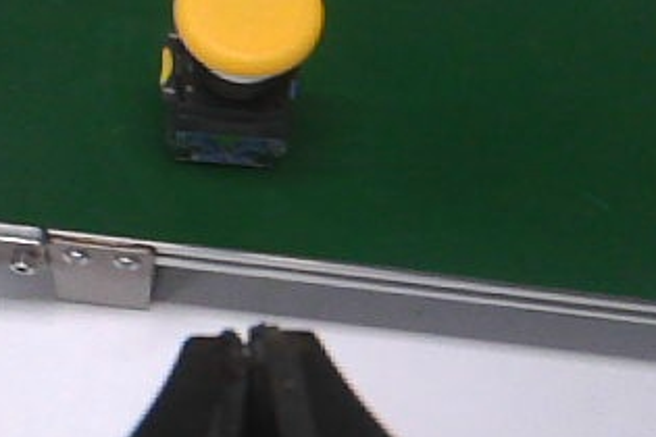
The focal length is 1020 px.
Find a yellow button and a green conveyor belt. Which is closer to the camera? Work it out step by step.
Yellow button: at (248, 9), depth ≈ 27.0 cm
Green conveyor belt: at (582, 98), depth ≈ 34.5 cm
Compare the depths: 27.0 < 34.5
Closer to the camera: yellow button
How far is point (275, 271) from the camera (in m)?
0.323
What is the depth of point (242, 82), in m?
0.276
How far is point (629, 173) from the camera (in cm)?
33.6
